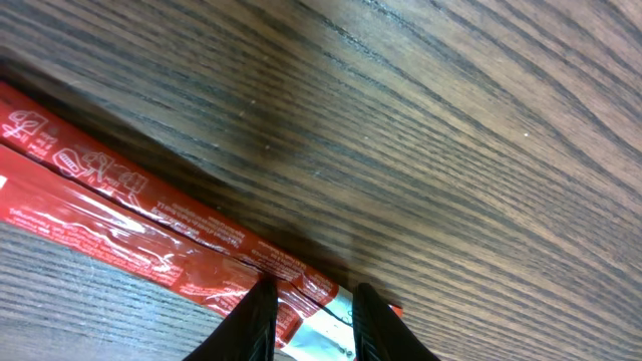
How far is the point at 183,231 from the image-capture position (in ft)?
0.283

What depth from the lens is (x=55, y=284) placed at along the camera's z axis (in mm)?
95

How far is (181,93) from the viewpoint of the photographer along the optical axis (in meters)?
0.080

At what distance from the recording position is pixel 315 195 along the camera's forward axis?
0.309ft

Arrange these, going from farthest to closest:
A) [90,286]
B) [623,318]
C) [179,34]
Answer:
[623,318]
[90,286]
[179,34]

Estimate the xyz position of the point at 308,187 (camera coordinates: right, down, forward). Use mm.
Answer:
(-3, 2, 93)

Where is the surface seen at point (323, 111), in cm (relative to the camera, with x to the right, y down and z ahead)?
(0.1, -1.8, 8.5)

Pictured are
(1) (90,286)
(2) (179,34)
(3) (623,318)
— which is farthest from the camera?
(3) (623,318)

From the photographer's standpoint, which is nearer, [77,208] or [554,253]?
[77,208]

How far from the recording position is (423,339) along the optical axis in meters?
0.122

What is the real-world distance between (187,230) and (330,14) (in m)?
0.066

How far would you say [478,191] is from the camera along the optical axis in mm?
101

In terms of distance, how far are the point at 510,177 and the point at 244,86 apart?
3.28 inches

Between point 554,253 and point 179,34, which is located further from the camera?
point 554,253

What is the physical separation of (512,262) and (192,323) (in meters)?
0.111

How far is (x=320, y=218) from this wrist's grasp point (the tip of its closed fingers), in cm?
2.3

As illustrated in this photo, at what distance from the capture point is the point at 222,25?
0.246ft

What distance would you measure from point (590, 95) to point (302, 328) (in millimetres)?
110

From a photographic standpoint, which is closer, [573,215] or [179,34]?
[179,34]

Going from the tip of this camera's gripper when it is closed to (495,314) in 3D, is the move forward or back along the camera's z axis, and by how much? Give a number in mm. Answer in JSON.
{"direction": "forward", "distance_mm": 27}

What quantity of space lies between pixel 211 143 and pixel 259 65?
0.078 feet

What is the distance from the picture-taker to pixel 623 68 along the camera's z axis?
0.091m

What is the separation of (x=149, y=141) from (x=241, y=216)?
0.031m

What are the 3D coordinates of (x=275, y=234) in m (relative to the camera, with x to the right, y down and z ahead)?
(-0.013, 0.016, 0.098)

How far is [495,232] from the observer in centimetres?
10.7

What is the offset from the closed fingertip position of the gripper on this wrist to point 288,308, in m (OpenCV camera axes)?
(-0.009, 0.005, 0.005)

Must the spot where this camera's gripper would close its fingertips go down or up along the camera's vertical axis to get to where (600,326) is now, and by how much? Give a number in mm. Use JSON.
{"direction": "down", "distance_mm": 26}
